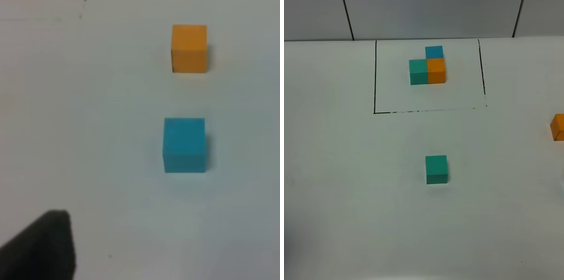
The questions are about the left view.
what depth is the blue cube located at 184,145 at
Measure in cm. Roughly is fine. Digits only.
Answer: 38
